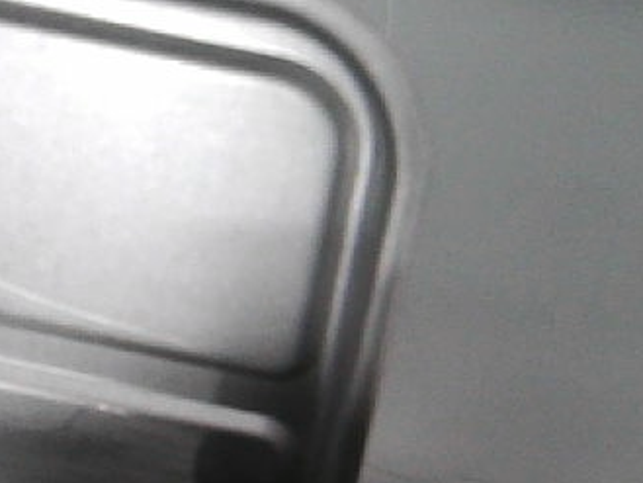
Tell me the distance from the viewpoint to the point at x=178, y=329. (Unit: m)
0.117 m
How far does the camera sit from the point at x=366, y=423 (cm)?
11.3 cm
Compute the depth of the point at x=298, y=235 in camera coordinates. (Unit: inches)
4.4 in
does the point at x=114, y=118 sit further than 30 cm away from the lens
no
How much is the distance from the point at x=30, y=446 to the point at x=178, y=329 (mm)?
23 mm
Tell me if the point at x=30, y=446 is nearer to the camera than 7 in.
yes
